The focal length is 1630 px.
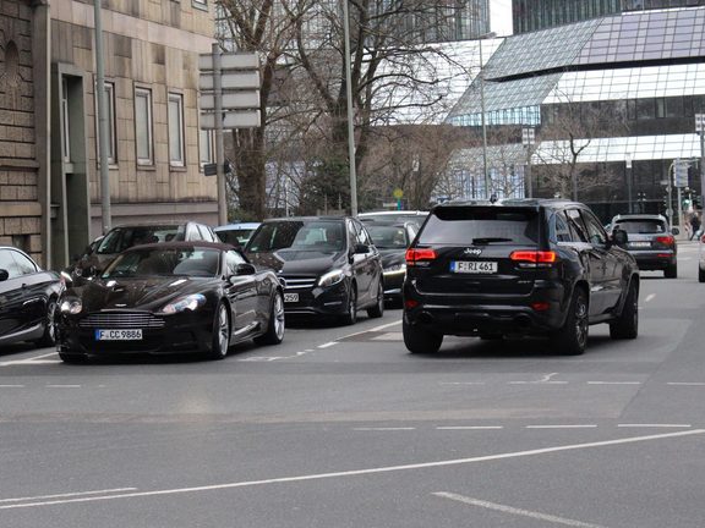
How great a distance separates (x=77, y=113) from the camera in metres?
37.8

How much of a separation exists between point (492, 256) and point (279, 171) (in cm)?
4608

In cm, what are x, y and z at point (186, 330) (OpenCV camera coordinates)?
(-180, 72, 1770)

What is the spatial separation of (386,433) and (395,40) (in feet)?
138

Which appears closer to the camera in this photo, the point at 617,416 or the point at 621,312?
the point at 617,416

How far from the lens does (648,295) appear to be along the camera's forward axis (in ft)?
106

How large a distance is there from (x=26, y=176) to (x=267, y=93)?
15620 millimetres

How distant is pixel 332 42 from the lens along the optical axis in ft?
174

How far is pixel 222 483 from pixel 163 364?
9.05 meters

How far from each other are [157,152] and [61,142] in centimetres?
580

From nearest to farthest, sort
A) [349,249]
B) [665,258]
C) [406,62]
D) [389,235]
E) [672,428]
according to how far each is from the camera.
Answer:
[672,428] → [349,249] → [389,235] → [665,258] → [406,62]

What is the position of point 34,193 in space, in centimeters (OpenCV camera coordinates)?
(-694, -154, 3566)

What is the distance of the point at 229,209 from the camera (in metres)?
60.1

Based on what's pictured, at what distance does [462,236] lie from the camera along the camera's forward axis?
57.9 feet

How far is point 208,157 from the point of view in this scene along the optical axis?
46.7 m

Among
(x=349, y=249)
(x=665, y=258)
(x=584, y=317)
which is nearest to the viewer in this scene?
(x=584, y=317)

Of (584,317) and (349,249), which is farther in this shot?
(349,249)

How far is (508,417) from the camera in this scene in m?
12.2

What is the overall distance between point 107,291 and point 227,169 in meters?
15.6

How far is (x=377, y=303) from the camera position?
85.8 feet

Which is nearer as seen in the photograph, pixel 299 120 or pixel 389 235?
pixel 389 235

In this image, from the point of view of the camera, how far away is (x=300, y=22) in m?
49.4

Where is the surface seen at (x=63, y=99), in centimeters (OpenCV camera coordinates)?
(-664, -378, 3741)
